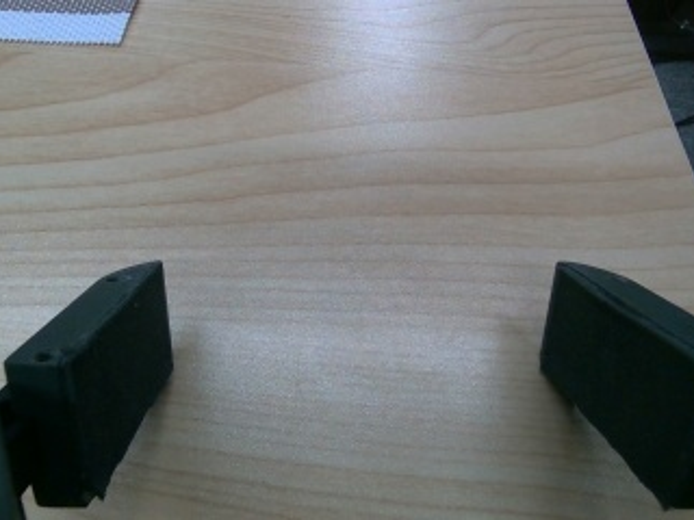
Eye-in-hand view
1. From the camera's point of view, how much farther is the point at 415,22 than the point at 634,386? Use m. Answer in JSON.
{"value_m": 0.087}
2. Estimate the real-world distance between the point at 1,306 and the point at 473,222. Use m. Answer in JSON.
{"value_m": 0.114}
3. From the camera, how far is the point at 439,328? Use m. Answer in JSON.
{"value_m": 0.106}
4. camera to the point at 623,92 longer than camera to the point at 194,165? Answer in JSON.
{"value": true}
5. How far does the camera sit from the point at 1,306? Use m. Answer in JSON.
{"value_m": 0.103}
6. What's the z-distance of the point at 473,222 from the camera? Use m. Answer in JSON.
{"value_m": 0.120}
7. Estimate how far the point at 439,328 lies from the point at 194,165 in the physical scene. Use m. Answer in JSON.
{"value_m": 0.076}
